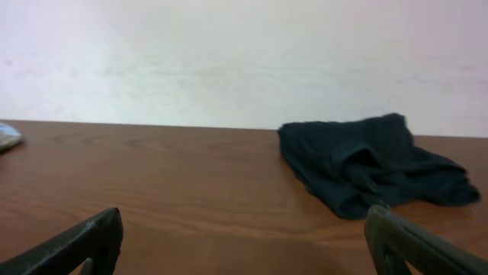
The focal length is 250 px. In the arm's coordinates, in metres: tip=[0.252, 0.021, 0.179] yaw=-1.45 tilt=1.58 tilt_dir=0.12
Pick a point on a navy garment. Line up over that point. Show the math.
Navy garment: at (360, 165)
Where the gripper would land: below the picture
Error right in the picture ≈ 0.175 m
Error up in the picture ≈ 0.255 m
Picture right, in the arm's axes = (cos(yaw), sin(yaw)) = (cos(-1.45), sin(-1.45)) = (0.121, -0.993)
Picture up, in the arm's axes = (-sin(yaw), cos(yaw)) = (0.993, 0.121)
Move = error right · picture right + error up · picture up = 0.175 · (0.121, -0.993) + 0.255 · (0.993, 0.121) = (0.274, -0.143) m
Target = tip + move = (0.252, 0.021) + (0.274, -0.143) = (0.526, -0.122) m
Length of the move = √(0.274² + (-0.143)²) = 0.309 m
Lined up before moving (within 0.02 m)? 0.309 ≥ 0.02, so no
